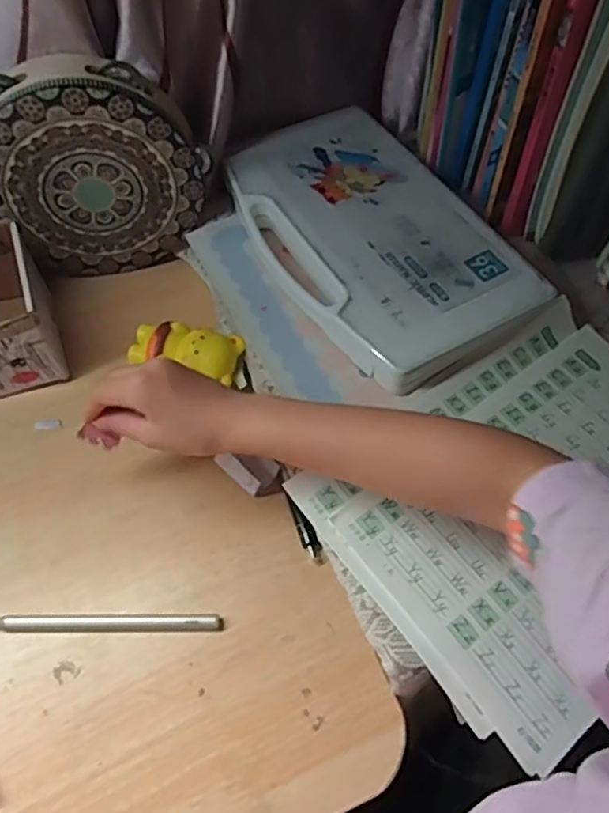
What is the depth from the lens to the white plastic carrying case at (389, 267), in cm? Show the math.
Edges: (268, 134), (476, 351)
True size across the view ~ 25.0 cm
Size in the image = sqrt((476 - 268)**2 + (351 - 134)**2) = 301 px
Focal length ~ 620 px
Depth = focal length * true size / size in the image = 620 * 25.0 / 301 = 51.5 cm
